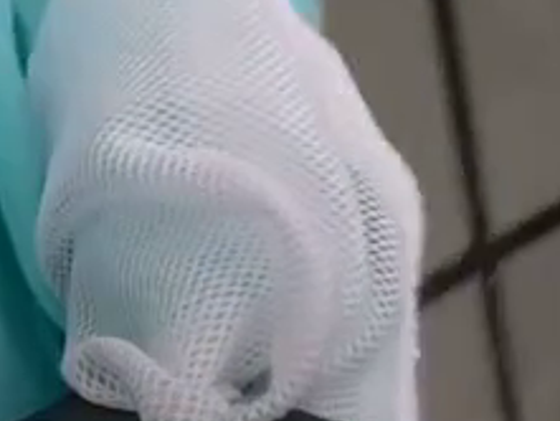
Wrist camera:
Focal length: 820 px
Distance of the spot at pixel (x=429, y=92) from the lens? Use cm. Approximately 176 centimetres.
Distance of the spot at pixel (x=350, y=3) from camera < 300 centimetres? yes
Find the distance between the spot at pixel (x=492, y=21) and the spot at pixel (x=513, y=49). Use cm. My estimate is 9 centimetres.
